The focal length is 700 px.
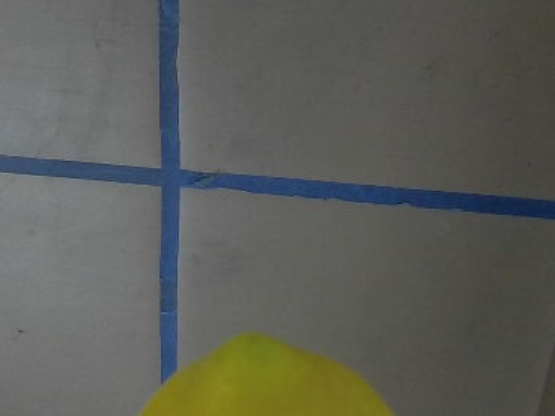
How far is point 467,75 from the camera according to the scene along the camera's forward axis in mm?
334

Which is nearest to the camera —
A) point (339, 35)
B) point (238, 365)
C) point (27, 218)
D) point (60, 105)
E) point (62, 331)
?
point (238, 365)

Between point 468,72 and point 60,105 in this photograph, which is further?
point 60,105

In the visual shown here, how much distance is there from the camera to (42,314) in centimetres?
40.8

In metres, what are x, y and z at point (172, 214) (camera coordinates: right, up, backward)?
(-0.057, -0.003, -0.374)

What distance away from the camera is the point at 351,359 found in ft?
1.314

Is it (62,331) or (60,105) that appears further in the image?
(62,331)

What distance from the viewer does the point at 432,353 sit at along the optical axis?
0.395 m

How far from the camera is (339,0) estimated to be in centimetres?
32.5

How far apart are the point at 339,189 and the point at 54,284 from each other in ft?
0.574

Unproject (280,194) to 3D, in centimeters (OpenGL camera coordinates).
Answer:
(0.1, 0.7, -36.4)

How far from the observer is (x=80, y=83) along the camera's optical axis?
349mm

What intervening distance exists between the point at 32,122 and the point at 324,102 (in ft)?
0.503

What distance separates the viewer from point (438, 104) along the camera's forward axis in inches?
13.39

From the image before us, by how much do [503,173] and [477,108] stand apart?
0.036 metres

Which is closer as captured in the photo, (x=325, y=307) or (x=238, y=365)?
(x=238, y=365)

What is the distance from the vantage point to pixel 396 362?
399 millimetres

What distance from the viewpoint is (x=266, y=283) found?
1.267ft

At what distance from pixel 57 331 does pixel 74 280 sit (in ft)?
0.129

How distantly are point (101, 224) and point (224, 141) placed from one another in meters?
0.086

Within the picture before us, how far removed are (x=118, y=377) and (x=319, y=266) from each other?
14.7 centimetres

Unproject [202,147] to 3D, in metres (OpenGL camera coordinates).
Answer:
(-0.039, 0.031, -0.358)

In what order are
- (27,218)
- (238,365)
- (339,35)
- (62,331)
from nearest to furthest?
(238,365) → (339,35) → (27,218) → (62,331)
